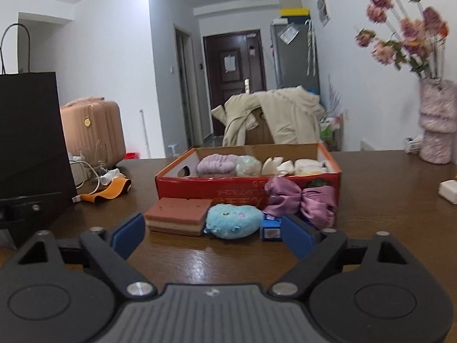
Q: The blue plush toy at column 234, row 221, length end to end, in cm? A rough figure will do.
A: 8
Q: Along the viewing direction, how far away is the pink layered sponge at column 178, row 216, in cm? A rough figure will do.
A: 37
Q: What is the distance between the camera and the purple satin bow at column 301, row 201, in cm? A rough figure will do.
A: 33
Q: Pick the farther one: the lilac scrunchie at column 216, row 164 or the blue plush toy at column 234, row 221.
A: lilac scrunchie
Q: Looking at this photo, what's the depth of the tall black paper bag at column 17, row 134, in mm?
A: 361
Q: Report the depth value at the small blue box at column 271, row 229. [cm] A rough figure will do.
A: 32
